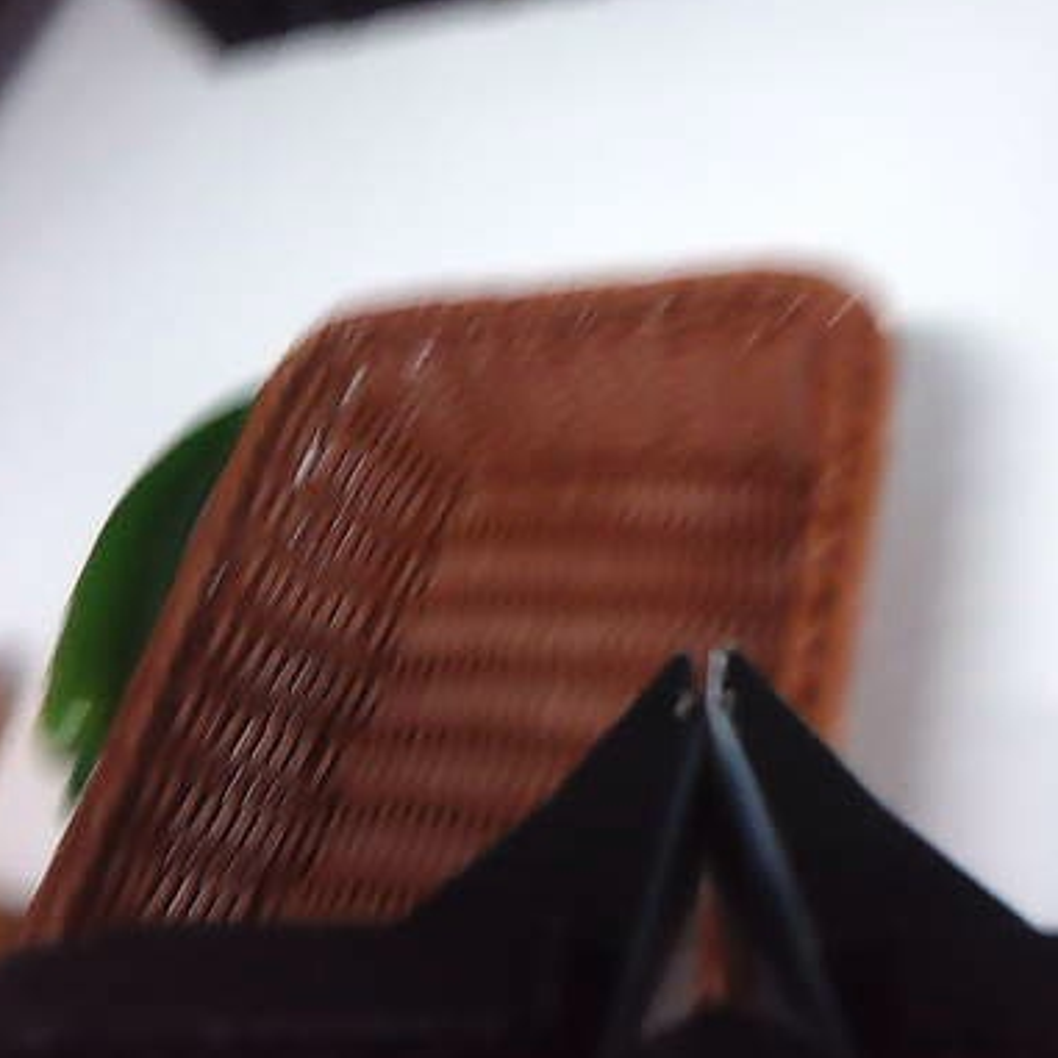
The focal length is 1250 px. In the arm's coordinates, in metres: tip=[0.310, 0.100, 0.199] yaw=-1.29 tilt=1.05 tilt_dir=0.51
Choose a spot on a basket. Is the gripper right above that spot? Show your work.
Basket: pixel (551, 537)
Spot straight below the gripper: (1014, 1036)
Gap right in the picture ≈ -0.114 m
Gap up in the picture ≈ 0.141 m
Picture right, in the arm's axes = (cos(yaw), sin(yaw)) = (cos(-1.29), sin(-1.29)) = (0.277, -0.961)
Picture up, in the arm's axes = (-sin(yaw), cos(yaw)) = (0.961, 0.277)
Move = gap right × picture right + gap up × picture up = -0.114 × (0.277, -0.961) + 0.141 × (0.961, 0.277) = (0.104, 0.149) m
Target = tip + move = (0.310, 0.100) + (0.104, 0.149) = (0.414, 0.249) m
Distance to move = √(0.104² + 0.149²) = 0.182 m
Lined up (within 0.02 m)? 0.182 ≥ 0.02, so no
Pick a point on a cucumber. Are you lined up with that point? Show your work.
Cucumber: pixel (134, 590)
Spot straight below the gripper: (1014, 1036)
Gap right in the picture ≈ -0.233 m
Gap up in the picture ≈ 0.128 m
Picture right, in the arm's axes = (cos(yaw), sin(yaw)) = (cos(-1.29), sin(-1.29)) = (0.277, -0.961)
Picture up, in the arm's axes = (-sin(yaw), cos(yaw)) = (0.961, 0.277)
Move = gap right × picture right + gap up × picture up = -0.233 × (0.277, -0.961) + 0.128 × (0.961, 0.277) = (0.058, 0.259) m
Target = tip + move = (0.310, 0.100) + (0.058, 0.259) = (0.368, 0.359) m
Distance to move = √(0.058² + 0.259²) = 0.265 m
Lined up (within 0.02 m)? 0.265 ≥ 0.02, so no
